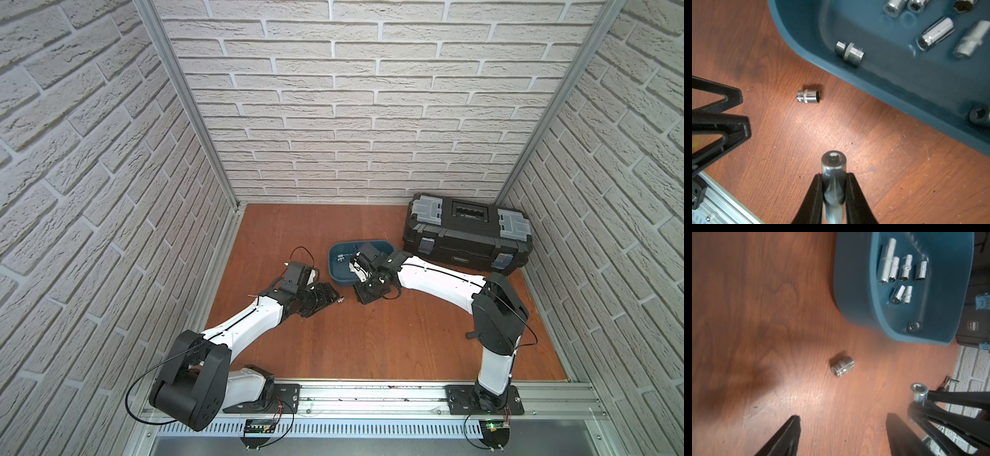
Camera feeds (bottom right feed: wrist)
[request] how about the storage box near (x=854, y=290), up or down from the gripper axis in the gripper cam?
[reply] Up
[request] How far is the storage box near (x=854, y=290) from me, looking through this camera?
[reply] 95 mm
